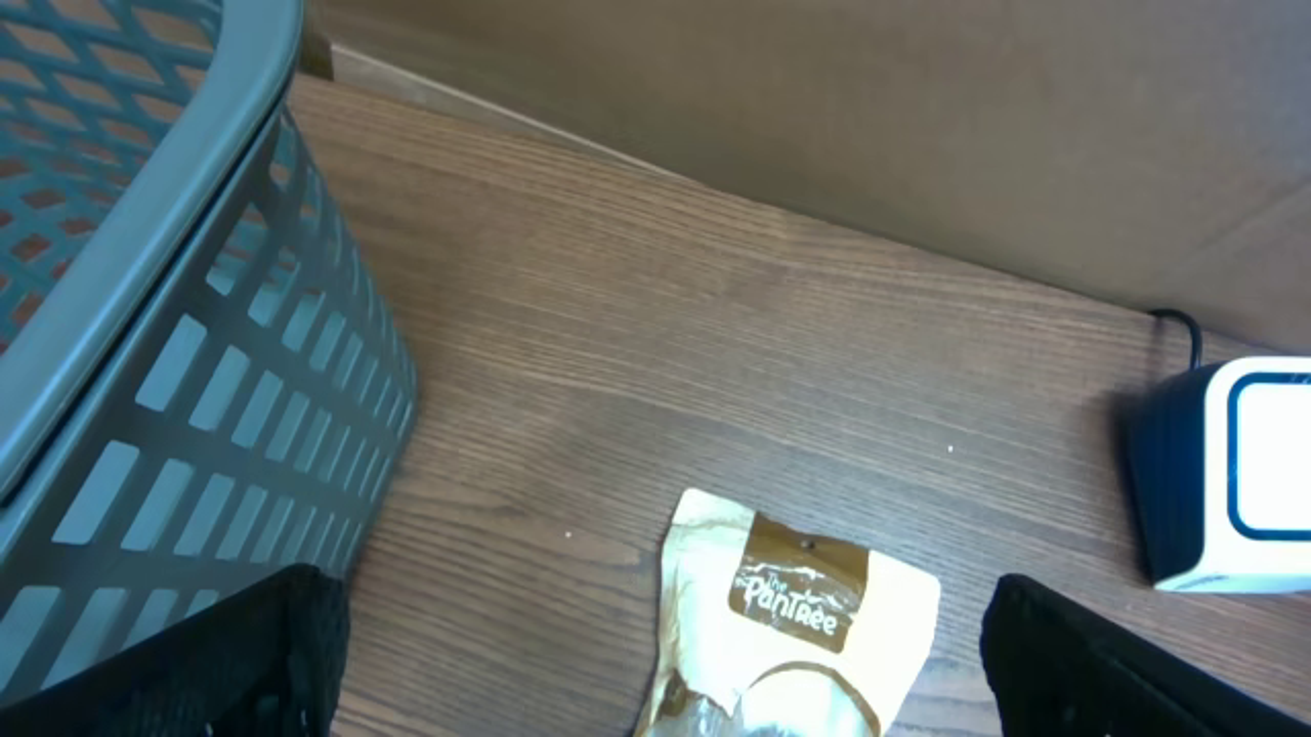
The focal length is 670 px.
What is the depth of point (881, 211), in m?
0.466
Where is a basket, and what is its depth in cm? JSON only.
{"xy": [207, 367], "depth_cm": 18.7}
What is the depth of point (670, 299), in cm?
44.9
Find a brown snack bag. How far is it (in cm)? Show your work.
Pixel: (799, 615)
Edge pixels: (660, 611), (928, 650)
Span in the image = √((928 - 660)² + (650 - 611)²) = 271 px
Real span ≈ 14.8 cm
Depth = focal length × real span / span in the image = 670 × 14.8 / 271 = 36.6 cm
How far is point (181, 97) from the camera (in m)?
0.278
